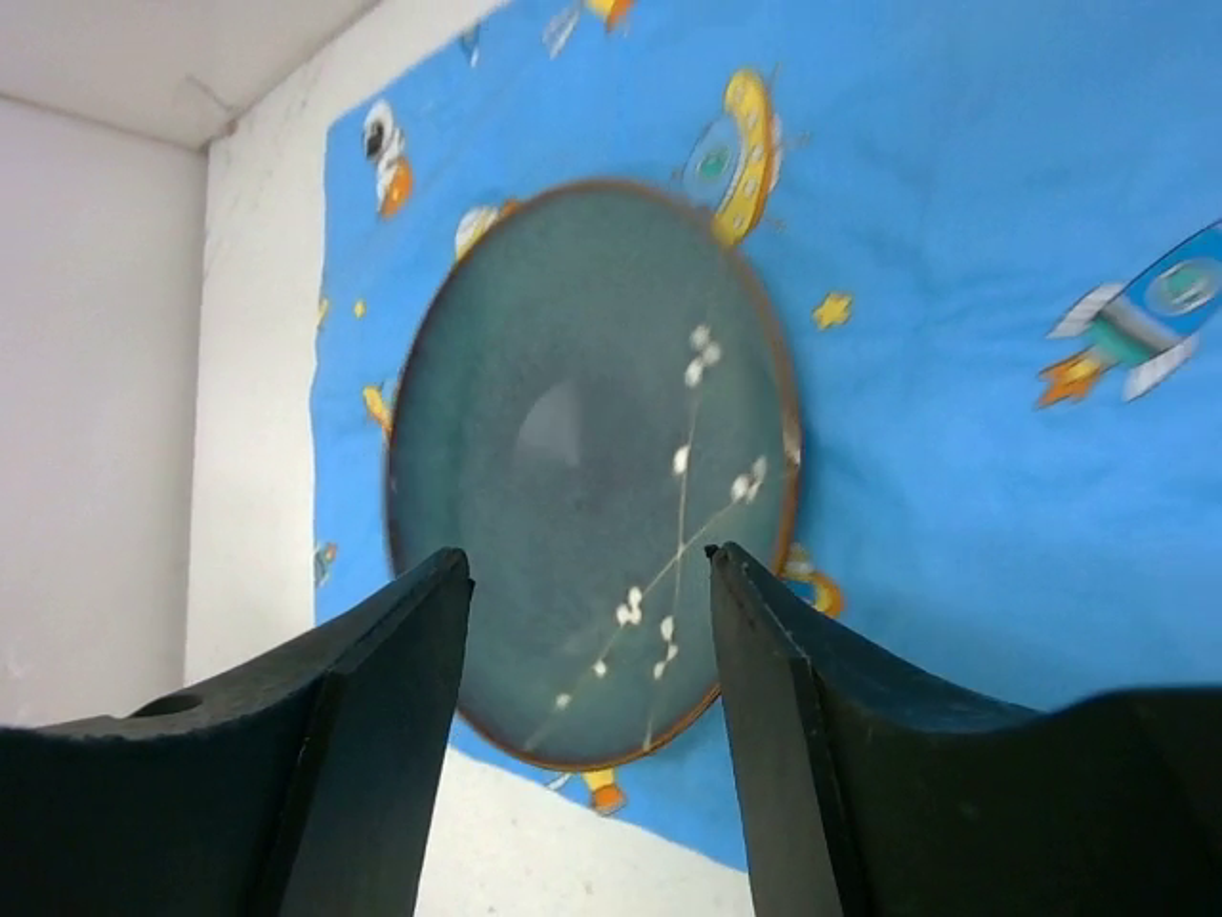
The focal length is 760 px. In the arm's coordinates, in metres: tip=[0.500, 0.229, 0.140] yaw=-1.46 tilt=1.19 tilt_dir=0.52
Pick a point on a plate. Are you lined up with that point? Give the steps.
Plate: pixel (583, 469)
Where the gripper would land if it went straight down: (852, 563)
Error right in the image ≈ -0.108 m
Error up in the image ≈ 0.040 m
Image right, in the arm's axes = (cos(yaw), sin(yaw)) = (cos(-1.46), sin(-1.46)) = (0.111, -0.994)
Image up, in the arm's axes = (-sin(yaw), cos(yaw)) = (0.994, 0.111)
Move = error right · image right + error up · image up = -0.108 · (0.111, -0.994) + 0.040 · (0.994, 0.111) = (0.028, 0.112) m
New position = tip + move = (0.500, 0.229) + (0.028, 0.112) = (0.528, 0.341) m
Length of the move = √(0.028² + 0.112²) = 0.115 m
Lined up (within 0.02 m)? 0.115 ≥ 0.02, so no
